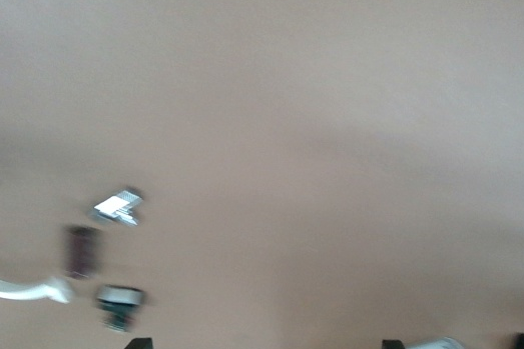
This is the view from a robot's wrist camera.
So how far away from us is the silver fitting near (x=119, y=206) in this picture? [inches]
18.6 in
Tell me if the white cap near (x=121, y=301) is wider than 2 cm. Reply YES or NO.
YES
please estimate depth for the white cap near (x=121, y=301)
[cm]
50.1 cm
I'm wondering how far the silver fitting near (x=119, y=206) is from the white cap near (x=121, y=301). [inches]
5.0 in
